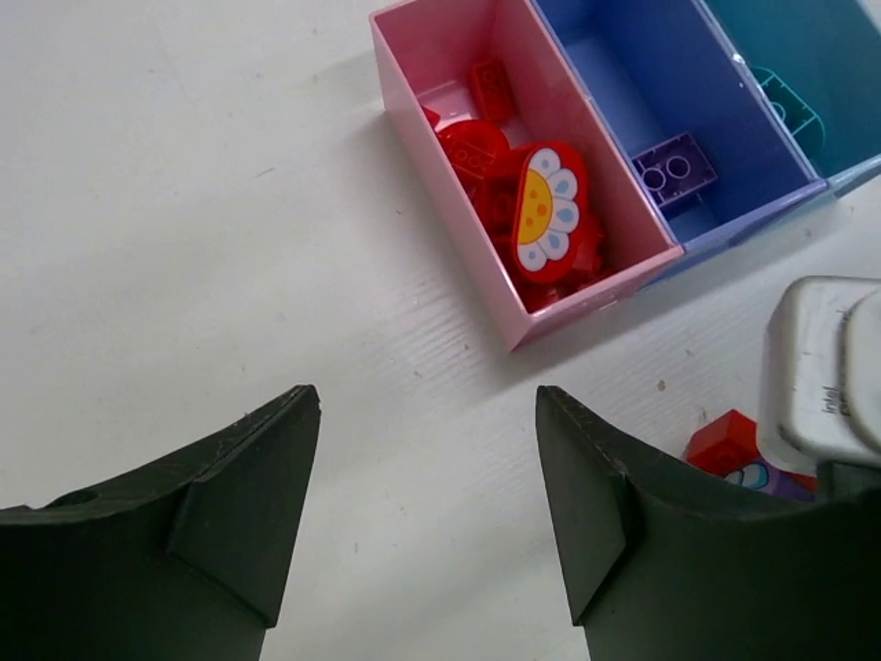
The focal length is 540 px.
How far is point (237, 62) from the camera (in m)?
0.325
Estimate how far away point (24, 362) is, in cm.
28.5
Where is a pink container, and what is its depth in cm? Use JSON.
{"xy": [427, 40], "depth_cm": 27.9}
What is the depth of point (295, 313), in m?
0.294
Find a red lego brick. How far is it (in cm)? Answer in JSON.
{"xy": [487, 79], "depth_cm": 30.4}
